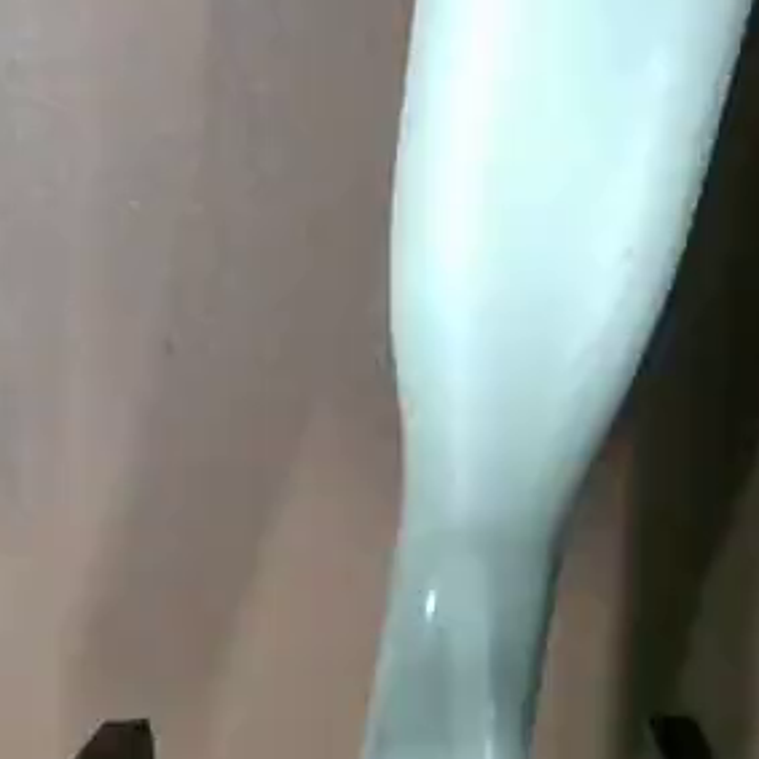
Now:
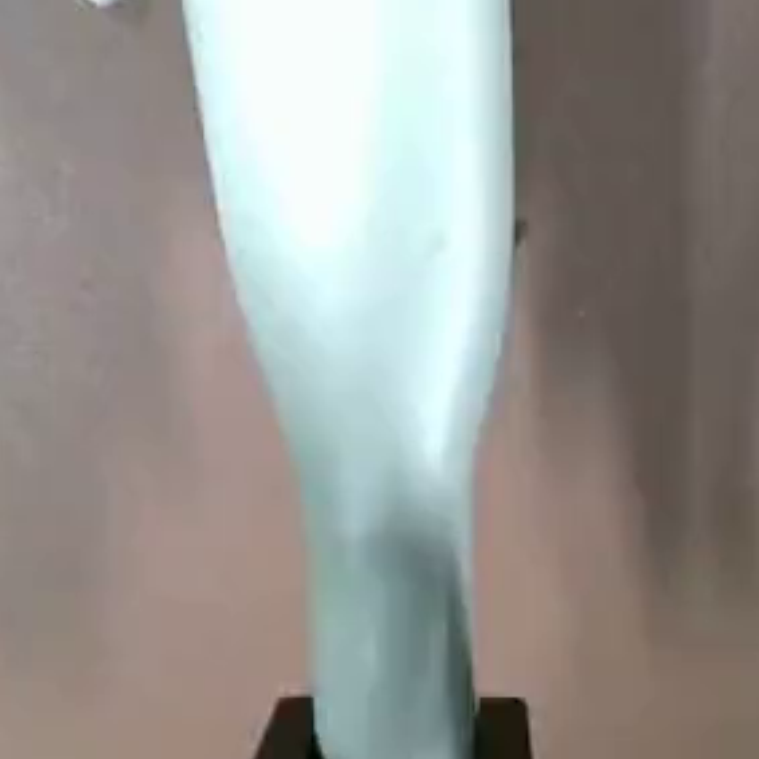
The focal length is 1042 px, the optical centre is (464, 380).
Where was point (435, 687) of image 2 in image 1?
moved
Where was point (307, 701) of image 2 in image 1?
on the gripper
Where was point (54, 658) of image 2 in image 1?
out of view
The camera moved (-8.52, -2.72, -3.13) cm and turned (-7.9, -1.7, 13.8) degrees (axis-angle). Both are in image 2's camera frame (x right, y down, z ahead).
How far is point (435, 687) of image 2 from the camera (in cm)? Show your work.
In image 1: it moved, so can't triangulate
Estimated depth ≈ 13.3 cm
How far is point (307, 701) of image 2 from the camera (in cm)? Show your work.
In image 1: it moves with the camera, so can't triangulate
Estimated depth ≈ 15.0 cm
